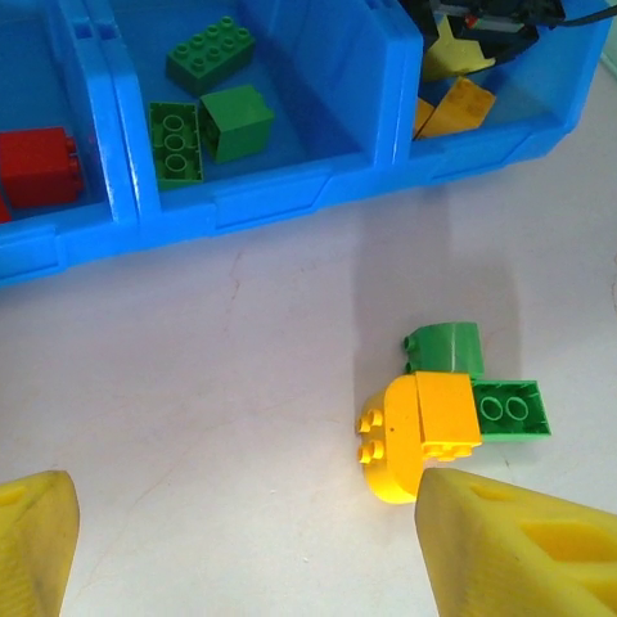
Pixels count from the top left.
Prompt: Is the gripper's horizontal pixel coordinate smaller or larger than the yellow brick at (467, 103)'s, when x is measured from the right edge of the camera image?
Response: larger

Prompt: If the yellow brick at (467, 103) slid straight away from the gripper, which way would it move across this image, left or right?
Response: right

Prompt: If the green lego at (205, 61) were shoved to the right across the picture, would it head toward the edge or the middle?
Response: the middle

